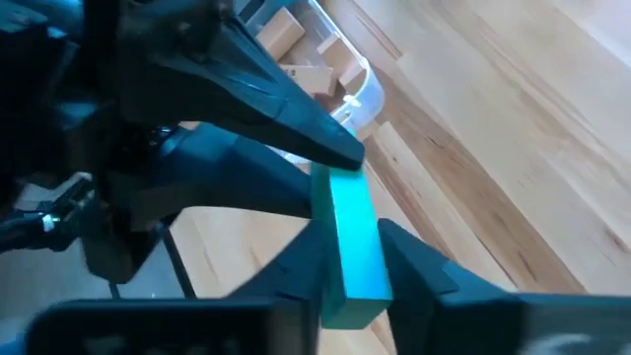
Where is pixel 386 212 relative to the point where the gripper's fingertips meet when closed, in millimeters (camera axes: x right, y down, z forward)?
(58, 19, 233)

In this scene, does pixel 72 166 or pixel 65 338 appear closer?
pixel 65 338

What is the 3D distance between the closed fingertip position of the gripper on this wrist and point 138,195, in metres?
0.079

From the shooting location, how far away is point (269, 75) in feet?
0.364

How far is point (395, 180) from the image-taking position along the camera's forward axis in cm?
34.1

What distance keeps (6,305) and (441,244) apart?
3168 millimetres

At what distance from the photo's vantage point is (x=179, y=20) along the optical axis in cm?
8.6

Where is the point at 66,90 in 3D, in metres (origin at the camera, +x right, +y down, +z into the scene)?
(-0.077, -0.026, 0.095)

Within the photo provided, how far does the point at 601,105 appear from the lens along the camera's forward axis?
0.876 feet

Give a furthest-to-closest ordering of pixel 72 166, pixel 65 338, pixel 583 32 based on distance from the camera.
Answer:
1. pixel 583 32
2. pixel 72 166
3. pixel 65 338

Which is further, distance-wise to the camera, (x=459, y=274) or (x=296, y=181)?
(x=296, y=181)

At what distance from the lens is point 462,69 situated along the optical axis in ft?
1.046

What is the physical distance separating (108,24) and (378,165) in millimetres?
291

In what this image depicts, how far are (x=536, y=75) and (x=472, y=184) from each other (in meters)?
0.114

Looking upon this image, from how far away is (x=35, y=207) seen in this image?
1.860 feet

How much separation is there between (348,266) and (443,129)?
0.273 metres

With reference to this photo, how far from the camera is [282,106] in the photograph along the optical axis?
10.5cm

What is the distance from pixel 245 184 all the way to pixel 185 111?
0.037 metres

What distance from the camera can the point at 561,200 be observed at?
0.274 metres

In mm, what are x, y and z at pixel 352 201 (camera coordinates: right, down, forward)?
(10, 8, 104)

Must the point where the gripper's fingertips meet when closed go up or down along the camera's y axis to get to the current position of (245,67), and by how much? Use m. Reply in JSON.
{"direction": "up", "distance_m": 0.056}

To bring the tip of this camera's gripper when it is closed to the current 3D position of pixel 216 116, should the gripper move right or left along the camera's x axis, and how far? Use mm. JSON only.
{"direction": "left", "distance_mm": 44}

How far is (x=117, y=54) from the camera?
3.41 inches

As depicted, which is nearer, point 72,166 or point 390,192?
point 72,166

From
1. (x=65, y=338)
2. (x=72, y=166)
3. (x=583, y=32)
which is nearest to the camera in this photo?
(x=65, y=338)

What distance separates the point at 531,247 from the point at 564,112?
12.1 centimetres

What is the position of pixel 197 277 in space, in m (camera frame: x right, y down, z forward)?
(-0.179, 0.143, 0.456)
